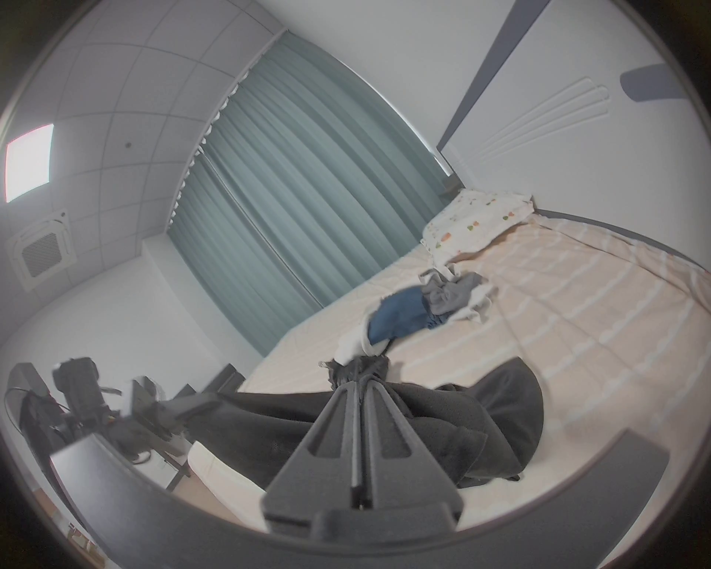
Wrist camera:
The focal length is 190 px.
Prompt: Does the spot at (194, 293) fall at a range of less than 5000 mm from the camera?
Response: Yep

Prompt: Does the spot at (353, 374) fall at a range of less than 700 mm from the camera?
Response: Yep

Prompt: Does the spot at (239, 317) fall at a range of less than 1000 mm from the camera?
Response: Nope

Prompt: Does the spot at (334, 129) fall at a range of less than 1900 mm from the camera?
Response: Yep

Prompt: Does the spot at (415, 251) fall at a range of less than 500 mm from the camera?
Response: Nope

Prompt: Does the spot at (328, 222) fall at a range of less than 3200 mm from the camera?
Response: Yep

